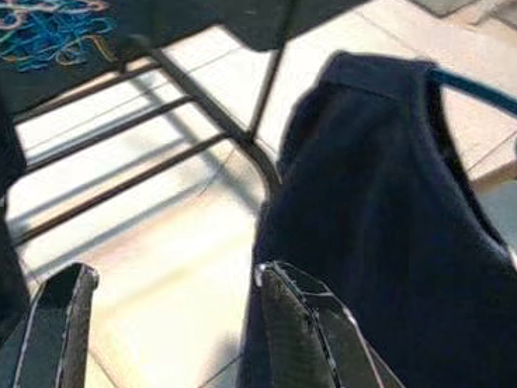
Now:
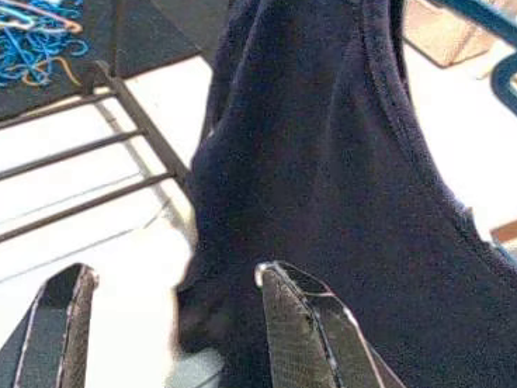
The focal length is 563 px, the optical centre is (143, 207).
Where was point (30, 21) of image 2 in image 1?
[53, 4]
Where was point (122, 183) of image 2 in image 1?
[171, 150]
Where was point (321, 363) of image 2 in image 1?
on the gripper
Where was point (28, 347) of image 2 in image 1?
on the gripper
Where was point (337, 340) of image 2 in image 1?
on the gripper
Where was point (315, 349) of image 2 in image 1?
on the gripper
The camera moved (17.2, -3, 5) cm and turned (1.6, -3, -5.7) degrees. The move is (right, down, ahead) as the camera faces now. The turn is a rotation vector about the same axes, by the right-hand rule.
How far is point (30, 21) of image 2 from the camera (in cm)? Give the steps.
Match in image 1: (53, 4)
Lens distortion: small
With the camera's turn undone = (53, 4) rotated by (-1.6, 3, 5.7) degrees = (103, 16)
Disparity in x = 103 - 30 = 73 px
Pixels from centre = 103 - 143 = -40 px
Depth = (focal length · move right - pixels from centre · move ahead) / disparity = (563 · 17.2 - (-40) · 5) / 73 = (9683.6 - (-200)) / 73 = 9883.6 / 73 = 135.4 cm
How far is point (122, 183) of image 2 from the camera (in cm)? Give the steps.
Match in image 1: (171, 150)
Lens distortion: small
With the camera's turn undone = (171, 150) rotated by (-1.6, 3, 5.7) degrees = (205, 170)
Disparity in x = 205 - 122 = 83 px
Pixels from centre = 205 - 143 = 62 px
Depth = (focal length · move right - pixels from centre · move ahead) / disparity = (563 · 17.2 - 62 · 5) / 83 = (9683.6 - 310) / 83 = 9373.6 / 83 = 112.9 cm
